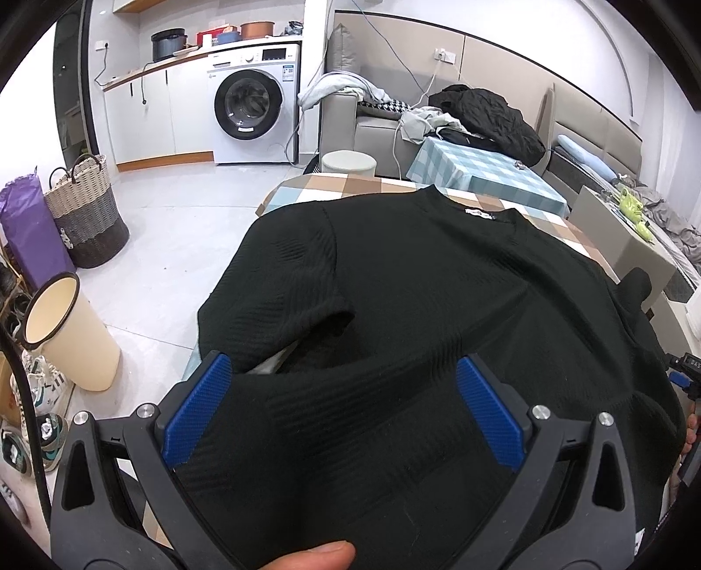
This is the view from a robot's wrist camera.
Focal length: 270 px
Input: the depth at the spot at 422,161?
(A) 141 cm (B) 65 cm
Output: A
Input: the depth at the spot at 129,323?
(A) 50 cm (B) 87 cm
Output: B
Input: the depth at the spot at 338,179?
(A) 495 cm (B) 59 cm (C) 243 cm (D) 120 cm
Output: B
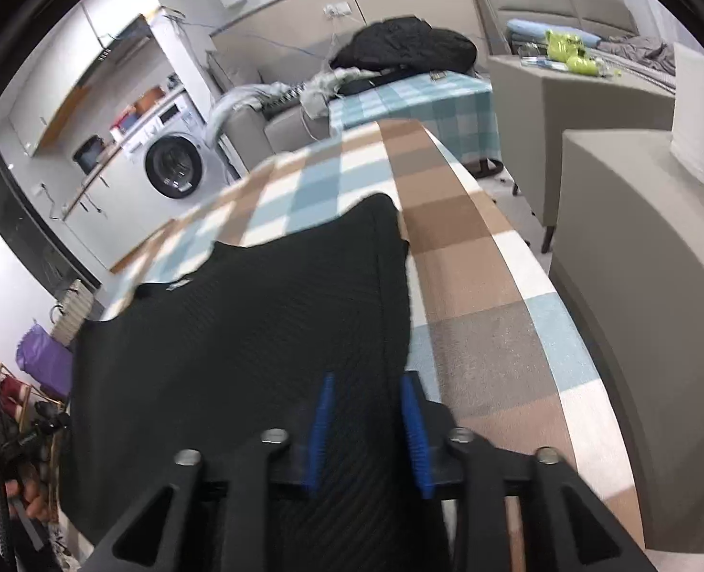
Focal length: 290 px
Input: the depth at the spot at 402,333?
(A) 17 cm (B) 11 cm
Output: A
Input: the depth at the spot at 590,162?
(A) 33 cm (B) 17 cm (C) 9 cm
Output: B
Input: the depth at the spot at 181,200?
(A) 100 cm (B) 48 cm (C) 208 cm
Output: C
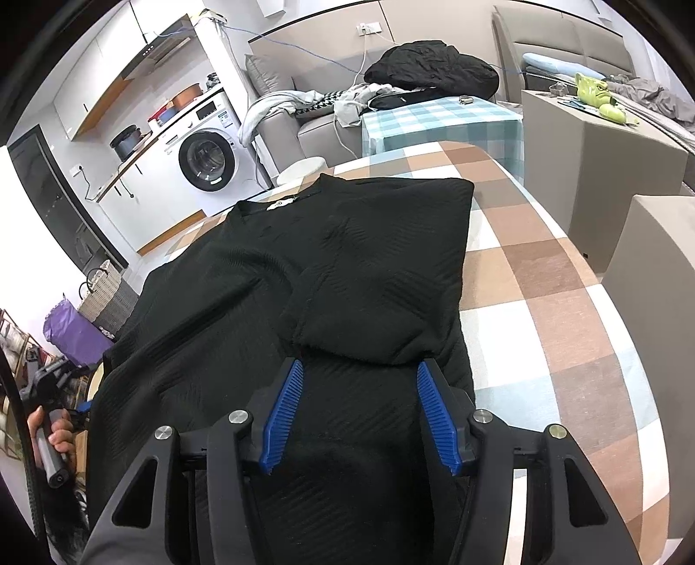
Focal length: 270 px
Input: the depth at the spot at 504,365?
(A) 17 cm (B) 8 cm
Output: A
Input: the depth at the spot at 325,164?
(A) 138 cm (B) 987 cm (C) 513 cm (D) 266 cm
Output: A
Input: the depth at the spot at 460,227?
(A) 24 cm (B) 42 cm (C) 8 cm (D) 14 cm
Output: A
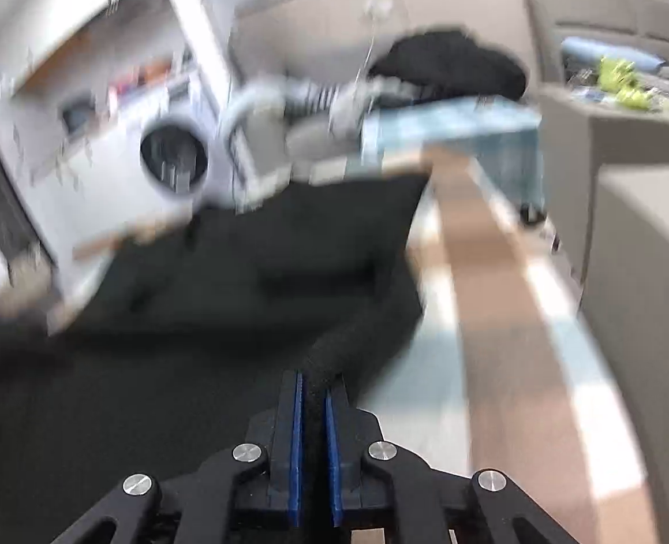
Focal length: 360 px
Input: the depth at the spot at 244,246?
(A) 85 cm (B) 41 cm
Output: B
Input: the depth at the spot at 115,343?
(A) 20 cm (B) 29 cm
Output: B
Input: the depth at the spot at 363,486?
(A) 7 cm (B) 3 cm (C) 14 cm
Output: A
